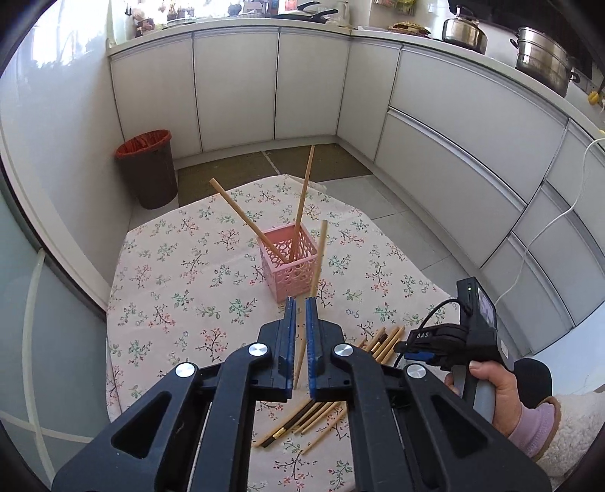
Q: Work out how far the point at column 276, row 434 is from the camera's viewpoint.
(A) 13 inches
(B) 9 inches
(C) 19 inches
(D) 28 inches
A: (B)
Q: How far from the camera would you say the point at column 498, row 188 is?
(A) 38 inches
(B) 68 inches
(C) 21 inches
A: (C)
Q: Quick one: the point at column 166, row 245 or the point at column 191, row 145, which is farther out from the camera?
(A) the point at column 166, row 245
(B) the point at column 191, row 145
A: (B)
Q: I need to know which of the point at column 476, row 281 and the point at column 275, row 105 is farther from the camera.
(A) the point at column 275, row 105
(B) the point at column 476, row 281
A: (A)
